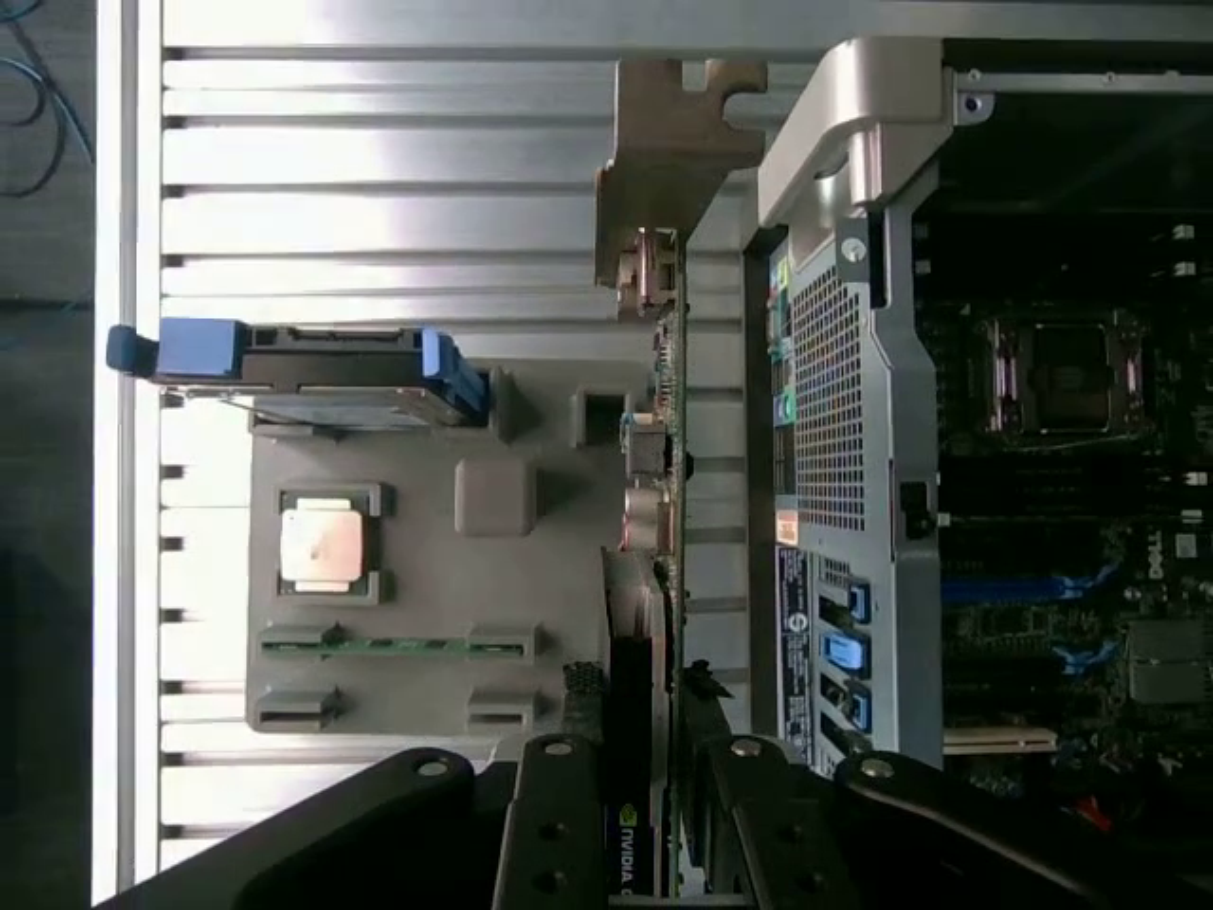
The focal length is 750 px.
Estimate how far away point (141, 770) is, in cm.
41.4
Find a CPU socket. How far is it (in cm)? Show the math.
Position in the image: (1058, 374)
Opposite edges: (980, 382), (1141, 374)
Span in the image = sqrt((1141 - 980)^2 + (382 - 374)^2) = 161 px
Actual span ≈ 9.0 cm
Distance = focal length * actual span / span in the image = 750 * 9.0 / 161 = 41.9 cm
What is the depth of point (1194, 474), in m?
0.40
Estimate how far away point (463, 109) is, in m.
0.43
